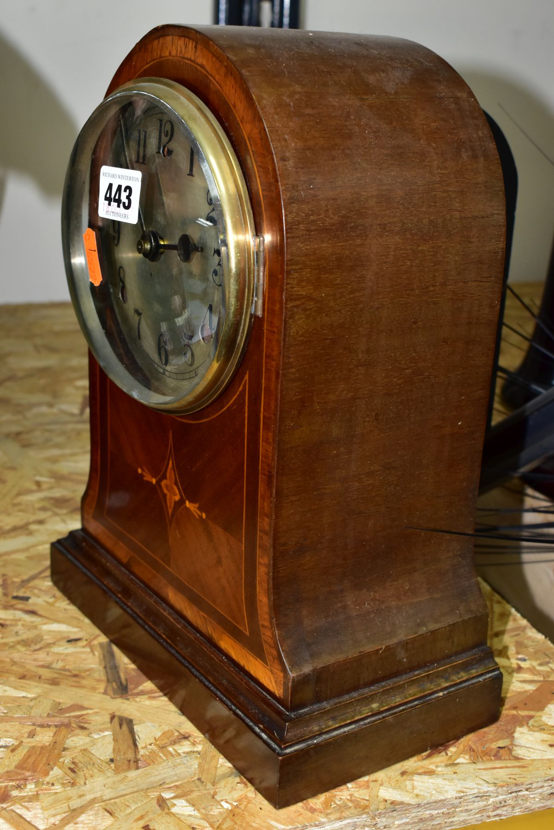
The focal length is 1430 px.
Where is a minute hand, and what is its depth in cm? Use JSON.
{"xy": [129, 167], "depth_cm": 60.1}
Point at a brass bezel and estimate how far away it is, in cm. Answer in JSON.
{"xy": [233, 237], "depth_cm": 53.1}
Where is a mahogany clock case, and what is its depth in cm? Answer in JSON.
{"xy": [319, 427], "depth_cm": 55.1}
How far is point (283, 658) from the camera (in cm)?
56.4
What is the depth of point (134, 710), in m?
0.631
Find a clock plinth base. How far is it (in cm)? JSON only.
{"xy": [254, 713], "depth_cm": 57.8}
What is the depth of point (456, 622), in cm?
60.9
